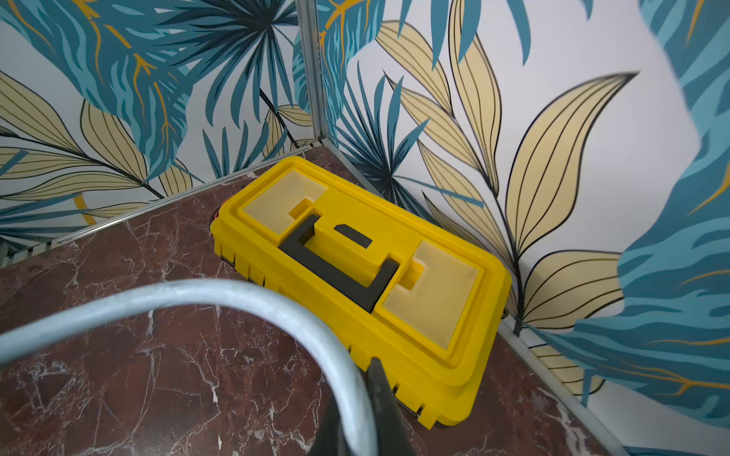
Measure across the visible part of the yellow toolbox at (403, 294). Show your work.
Actual size: about 34.0 cm
Opposite edges: (260, 176), (486, 363)
Size in the image = sqrt((486 - 260)^2 + (363 - 176)^2) = 293 px
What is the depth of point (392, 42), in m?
0.419
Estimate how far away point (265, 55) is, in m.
0.589
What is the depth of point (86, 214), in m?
0.582
